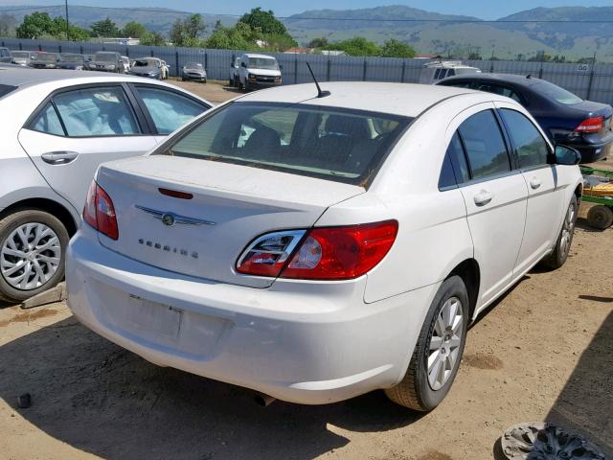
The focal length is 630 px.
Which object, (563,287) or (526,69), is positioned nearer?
(563,287)

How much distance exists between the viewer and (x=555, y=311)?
16.2 feet

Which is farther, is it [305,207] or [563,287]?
[563,287]

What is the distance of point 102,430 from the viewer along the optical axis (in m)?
3.12

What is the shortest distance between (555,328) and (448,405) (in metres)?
1.55

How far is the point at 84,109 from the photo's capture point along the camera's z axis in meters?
5.02

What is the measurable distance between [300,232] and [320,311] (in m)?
0.34

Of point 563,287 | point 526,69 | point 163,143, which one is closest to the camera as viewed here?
point 163,143

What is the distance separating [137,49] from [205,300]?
59.4 m

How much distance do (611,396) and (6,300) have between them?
13.3ft

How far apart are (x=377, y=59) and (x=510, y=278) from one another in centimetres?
4125

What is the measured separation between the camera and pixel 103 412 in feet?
10.8

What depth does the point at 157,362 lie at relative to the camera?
9.55 ft

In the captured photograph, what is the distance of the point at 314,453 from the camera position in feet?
9.86

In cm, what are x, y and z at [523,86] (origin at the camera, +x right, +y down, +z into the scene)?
(337, -222, 979)

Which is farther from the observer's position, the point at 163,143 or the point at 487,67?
the point at 487,67

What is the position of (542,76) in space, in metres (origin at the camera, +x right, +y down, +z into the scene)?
(13.33, -8.68, 35.62)

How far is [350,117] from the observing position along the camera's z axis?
11.3 feet

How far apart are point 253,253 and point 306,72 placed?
44723 mm

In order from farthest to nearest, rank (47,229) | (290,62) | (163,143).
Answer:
1. (290,62)
2. (47,229)
3. (163,143)

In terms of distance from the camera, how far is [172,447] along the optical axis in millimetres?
3014

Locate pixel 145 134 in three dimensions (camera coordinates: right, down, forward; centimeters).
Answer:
(-135, -80, 529)

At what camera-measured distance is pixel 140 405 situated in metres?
3.37
